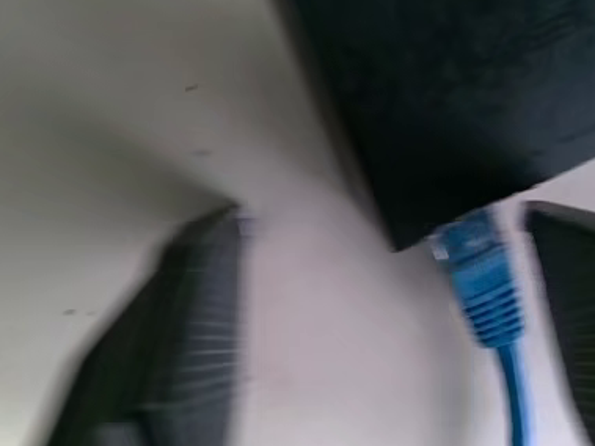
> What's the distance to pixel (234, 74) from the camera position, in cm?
9.1
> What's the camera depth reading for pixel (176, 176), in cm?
9.5
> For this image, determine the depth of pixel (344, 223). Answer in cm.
10.3
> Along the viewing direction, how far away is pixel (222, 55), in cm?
9.0
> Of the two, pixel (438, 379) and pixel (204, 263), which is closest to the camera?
pixel (204, 263)
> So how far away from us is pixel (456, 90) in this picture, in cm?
8.3
